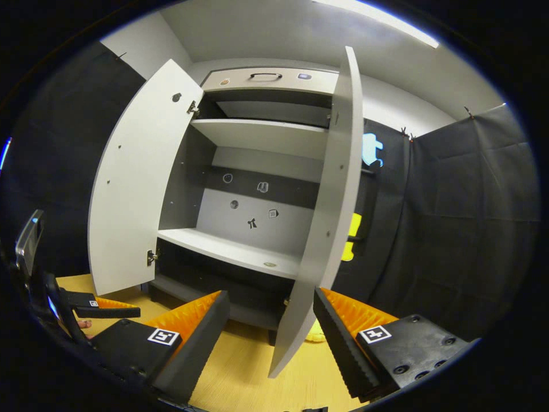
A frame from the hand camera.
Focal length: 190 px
**Question:** Am I right that the spot at pixel (174, 241) is closer to the camera than the spot at pixel (197, 178), or not? Answer in JSON.
**Answer:** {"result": true}

**Question:** What depth would a depth sensor at the camera report for the spot at pixel (394, 134)? I need it in cm. Answer in JSON.
**Answer:** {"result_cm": 96.7}

**Question:** Depth comparison between the spot at pixel (373, 248) and the spot at pixel (201, 144): which is farther? Answer in JSON.
**Answer:** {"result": "spot at pixel (373, 248)"}

**Question:** Find the distance between the spot at pixel (175, 95) and the camera. I need it in cm. Answer in JSON.
**Answer:** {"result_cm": 39.9}

